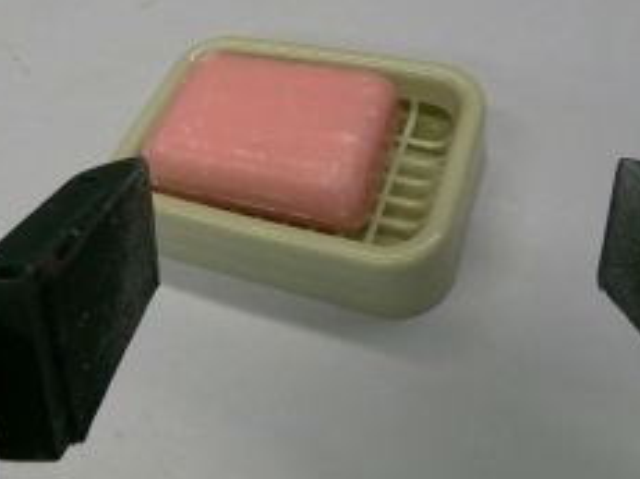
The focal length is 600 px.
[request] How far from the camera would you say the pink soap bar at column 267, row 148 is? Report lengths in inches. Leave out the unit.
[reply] 7.4
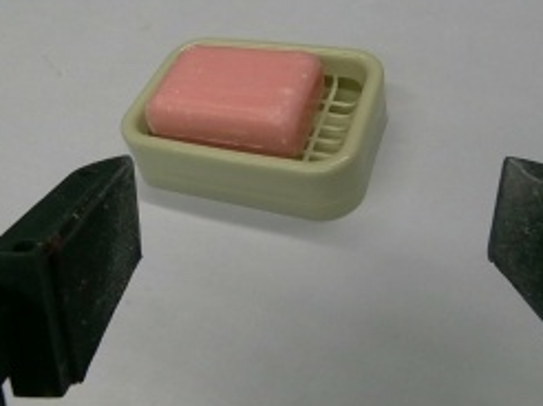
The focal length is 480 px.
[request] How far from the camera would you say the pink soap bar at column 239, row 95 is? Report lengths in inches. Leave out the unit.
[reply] 8.6
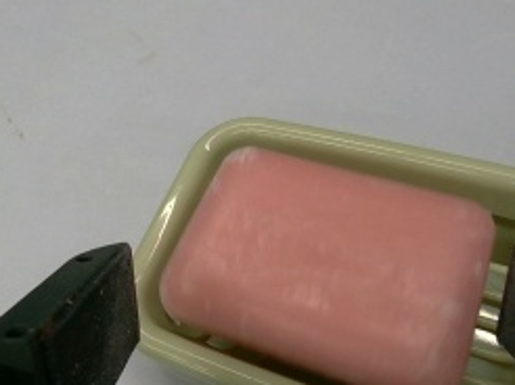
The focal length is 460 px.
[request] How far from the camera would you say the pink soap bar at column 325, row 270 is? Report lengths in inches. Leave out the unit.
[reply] 4.4
